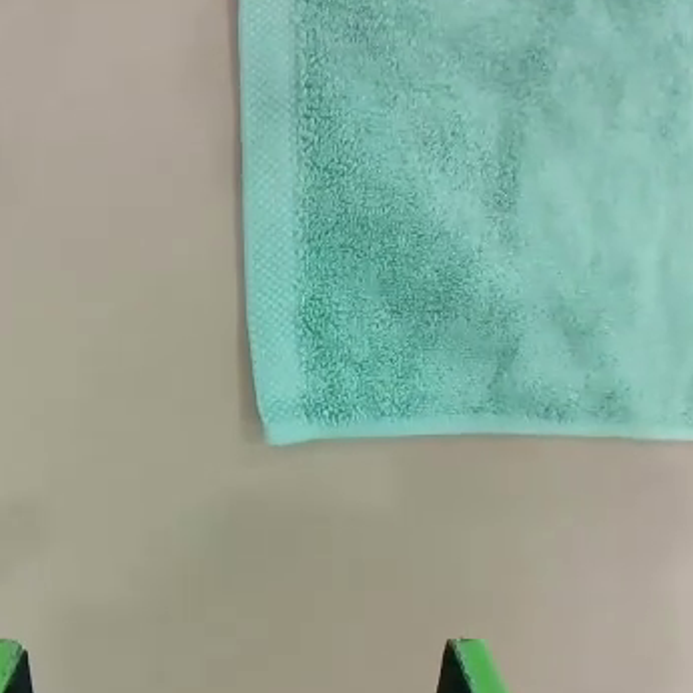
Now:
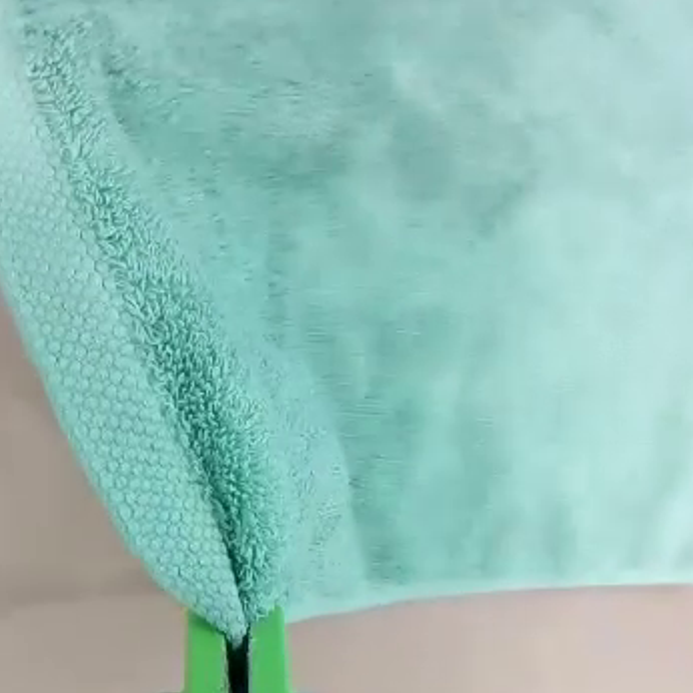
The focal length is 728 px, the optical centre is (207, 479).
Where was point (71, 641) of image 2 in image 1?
[344, 462]
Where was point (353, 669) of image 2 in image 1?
[572, 504]
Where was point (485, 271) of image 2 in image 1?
[663, 158]
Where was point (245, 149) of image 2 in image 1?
[480, 55]
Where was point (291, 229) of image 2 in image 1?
[518, 117]
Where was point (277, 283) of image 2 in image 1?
[511, 159]
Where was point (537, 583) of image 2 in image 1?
out of view
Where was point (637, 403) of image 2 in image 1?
out of view
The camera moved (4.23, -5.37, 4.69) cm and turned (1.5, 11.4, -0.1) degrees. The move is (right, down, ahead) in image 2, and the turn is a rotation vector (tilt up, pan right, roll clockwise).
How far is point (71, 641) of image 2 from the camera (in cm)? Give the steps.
Match in image 1: (344, 462)
Lens distortion: small
Without the rotation = (344, 462) rotated by (-1.5, -11.4, 0.1) degrees = (198, 481)
Parallax in y = 481 - 641 = -160 px
Pixels from centre = 481 - 479 = 2 px
Depth = (focal length * move down - pixels from centre * move ahead) / parallax = (728 * (-5.37) - 2 * 4.69) / (-160) = (-3909.36 - 9.38) / (-160) = -3918.74 / (-160) = 24.5 cm
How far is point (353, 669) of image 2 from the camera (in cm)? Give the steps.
Match in image 1: (572, 504)
Lens distortion: too large to triangulate
Estimated depth ≈ 26.8 cm
